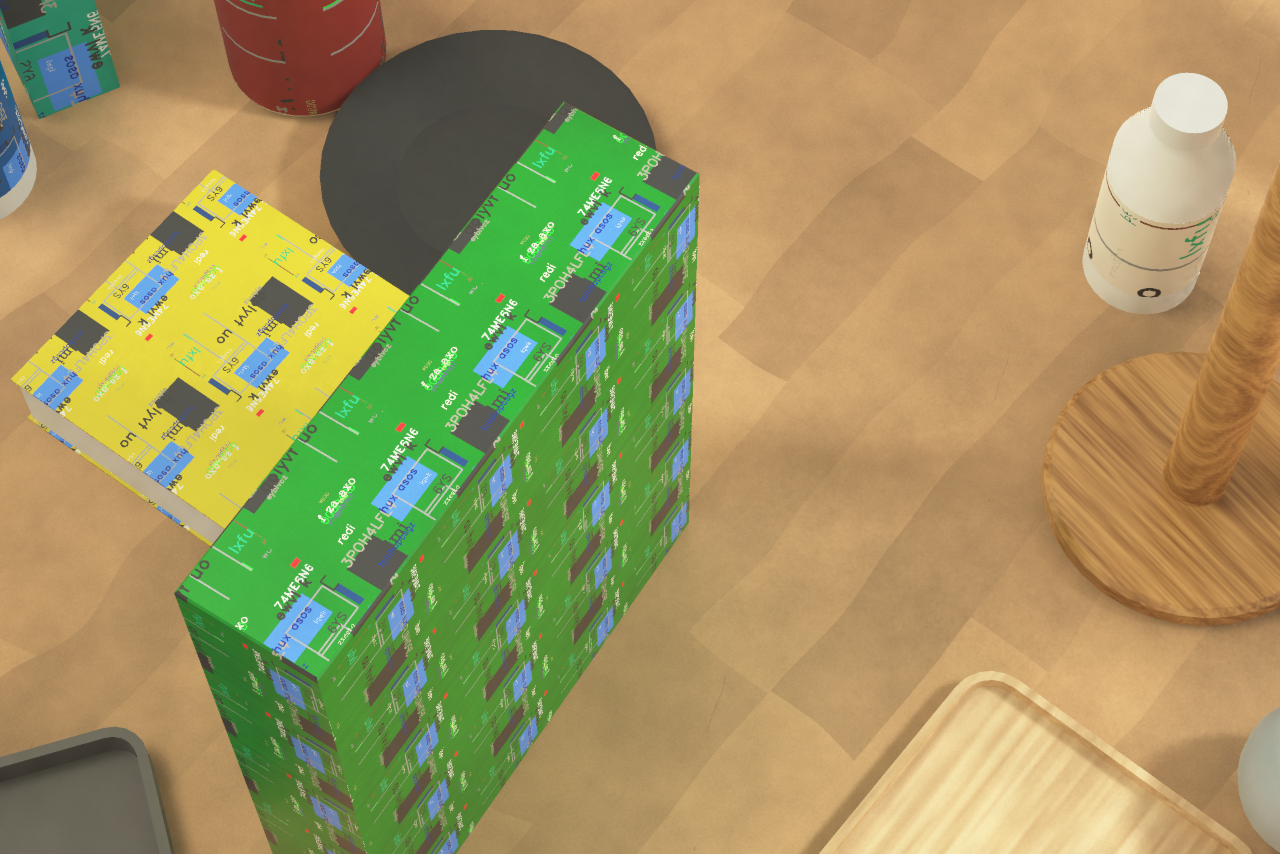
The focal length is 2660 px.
Seen from the camera, the bottle seen at (1161, 198) lies further off than the box seen at (464, 509) by about 25 cm.
In this image, the depth of the point at (997, 843) is roughly 107 cm.
From where the picture was taken, the point at (110, 423) is about 112 cm away.
Taking depth into account, the bottle seen at (1161, 198) and the point at (975, 784) are 25 cm apart.
The camera sees the point at (975, 784) at a depth of 108 cm.
The point at (388, 66) sits 123 cm from the camera.
Measured from the camera, the point at (986, 532) is 113 cm away.
The point at (62, 40) sits 120 cm from the camera.
